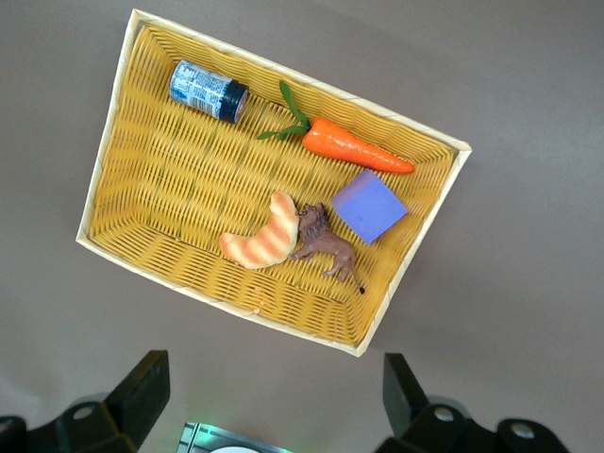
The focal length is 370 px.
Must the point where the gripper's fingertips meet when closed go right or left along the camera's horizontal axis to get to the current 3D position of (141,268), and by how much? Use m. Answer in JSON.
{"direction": "left", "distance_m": 0.193}

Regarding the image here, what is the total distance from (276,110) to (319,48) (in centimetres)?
8.9

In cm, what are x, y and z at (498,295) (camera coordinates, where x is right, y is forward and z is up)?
(27.4, 51.2, -9.6)

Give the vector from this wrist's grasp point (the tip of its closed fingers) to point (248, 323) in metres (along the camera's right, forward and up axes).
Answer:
(-0.072, 0.375, -0.081)

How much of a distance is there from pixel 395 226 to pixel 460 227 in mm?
98

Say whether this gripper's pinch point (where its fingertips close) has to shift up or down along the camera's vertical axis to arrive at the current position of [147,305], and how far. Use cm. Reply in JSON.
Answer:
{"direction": "down", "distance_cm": 5.4}

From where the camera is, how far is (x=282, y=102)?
44.1 centimetres

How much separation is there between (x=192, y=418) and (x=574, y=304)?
0.604 metres

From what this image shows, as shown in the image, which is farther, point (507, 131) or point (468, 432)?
point (507, 131)

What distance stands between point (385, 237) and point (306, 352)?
21.6cm

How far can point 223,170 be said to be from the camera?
0.477 meters

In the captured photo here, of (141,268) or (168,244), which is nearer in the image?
(141,268)

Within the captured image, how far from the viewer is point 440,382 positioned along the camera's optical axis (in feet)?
1.814

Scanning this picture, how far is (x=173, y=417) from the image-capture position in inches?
23.27

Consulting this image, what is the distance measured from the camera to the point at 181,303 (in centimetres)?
53.4

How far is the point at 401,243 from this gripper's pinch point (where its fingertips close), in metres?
0.307

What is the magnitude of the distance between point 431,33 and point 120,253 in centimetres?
46.5

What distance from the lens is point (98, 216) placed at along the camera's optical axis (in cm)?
45.2

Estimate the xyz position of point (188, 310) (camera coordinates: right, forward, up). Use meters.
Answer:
(-0.171, 0.537, -0.122)

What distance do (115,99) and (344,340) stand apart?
0.391 metres

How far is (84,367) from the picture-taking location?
57.1 cm

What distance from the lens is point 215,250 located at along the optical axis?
0.506 meters

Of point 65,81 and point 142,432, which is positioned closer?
point 142,432

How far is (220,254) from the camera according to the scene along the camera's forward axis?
508 mm

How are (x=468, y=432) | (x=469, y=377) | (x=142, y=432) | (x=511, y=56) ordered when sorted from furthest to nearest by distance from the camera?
(x=469, y=377), (x=511, y=56), (x=142, y=432), (x=468, y=432)

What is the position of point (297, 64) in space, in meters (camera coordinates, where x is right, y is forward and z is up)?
(-0.008, 0.443, 0.199)

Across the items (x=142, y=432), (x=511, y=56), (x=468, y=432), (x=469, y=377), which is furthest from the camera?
(x=469, y=377)
